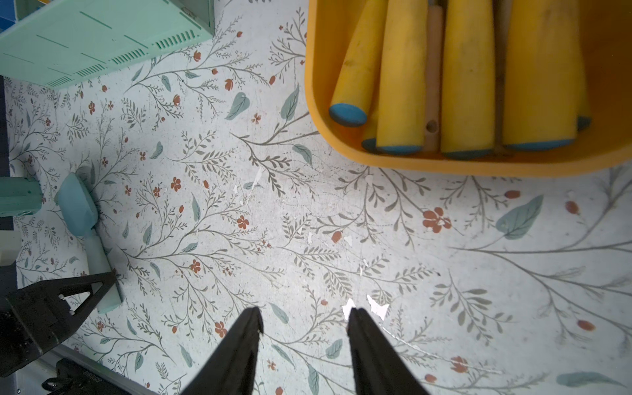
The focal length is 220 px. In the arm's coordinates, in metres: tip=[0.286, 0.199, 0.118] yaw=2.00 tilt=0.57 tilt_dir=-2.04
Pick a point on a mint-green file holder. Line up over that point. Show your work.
Mint-green file holder: at (77, 40)
Where the gripper would land: (353, 252)
Offset right in the picture ≈ -0.286 m
Offset up in the picture ≈ 0.199 m
Picture right, in the arm's axes = (cos(yaw), sin(yaw)) = (cos(2.00), sin(2.00)) = (-0.416, 0.909)
Picture up, in the arm's axes = (-sin(yaw), cos(yaw)) = (-0.909, -0.416)
Move = offset right * picture right + offset up * picture up = -0.286 * (-0.416, 0.909) + 0.199 * (-0.909, -0.416) = (-0.062, -0.343) m
Goal = tip + move = (0.286, 0.199) + (-0.062, -0.343) = (0.224, -0.144) m
Distance to move = sqrt((-0.062)^2 + (-0.343)^2) = 0.349 m
Already lined up (within 0.02 m)? 0.349 >= 0.02, so no
